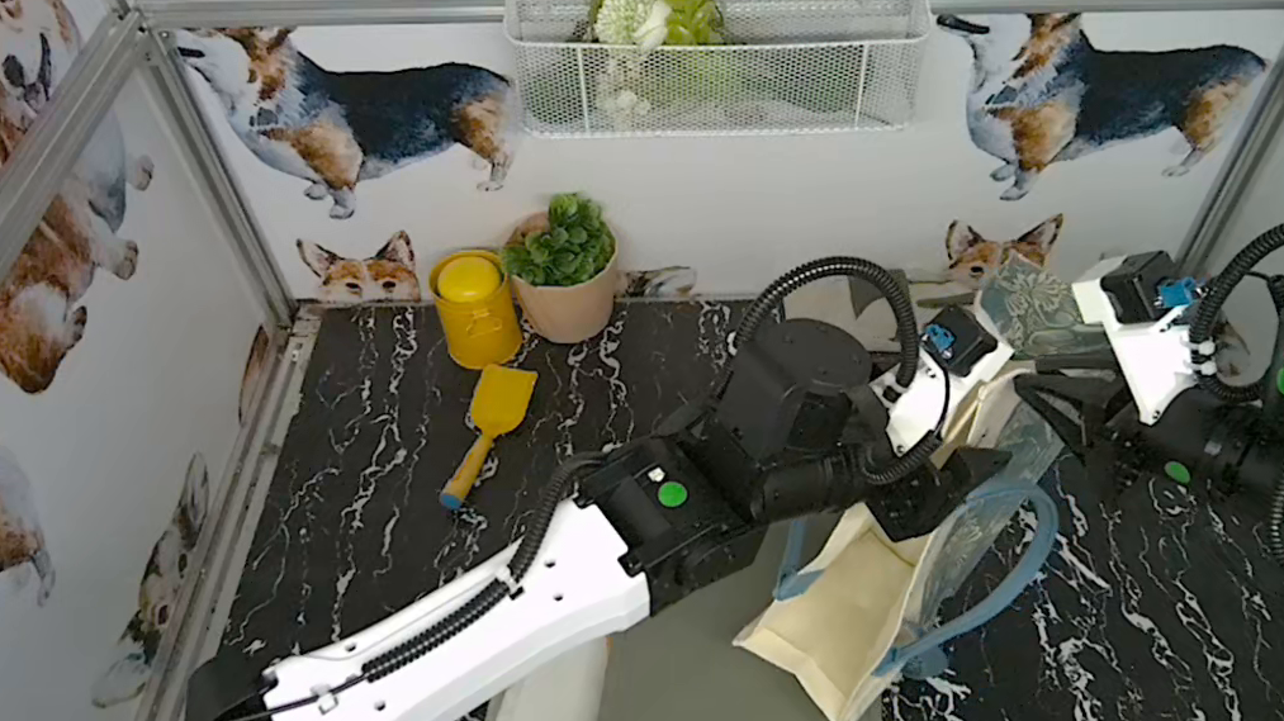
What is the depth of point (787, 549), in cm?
78.7
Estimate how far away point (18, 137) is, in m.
0.79
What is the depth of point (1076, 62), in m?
1.04
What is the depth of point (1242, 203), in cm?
112.9
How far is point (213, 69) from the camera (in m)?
1.01
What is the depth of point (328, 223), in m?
1.17
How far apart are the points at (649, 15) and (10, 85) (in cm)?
53.1
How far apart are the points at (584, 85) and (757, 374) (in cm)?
50.3
